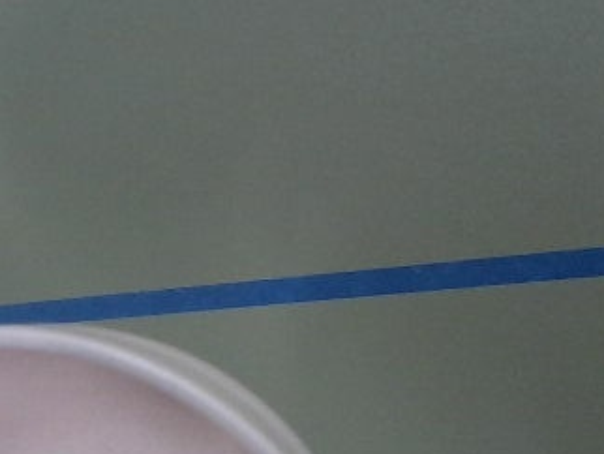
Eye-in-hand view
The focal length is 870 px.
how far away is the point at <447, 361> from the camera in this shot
317 mm.

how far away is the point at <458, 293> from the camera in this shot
313 mm.

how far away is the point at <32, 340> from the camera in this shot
183 mm.

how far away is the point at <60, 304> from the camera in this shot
358 mm.

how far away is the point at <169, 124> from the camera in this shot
336 mm.

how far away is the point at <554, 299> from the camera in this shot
304 mm.

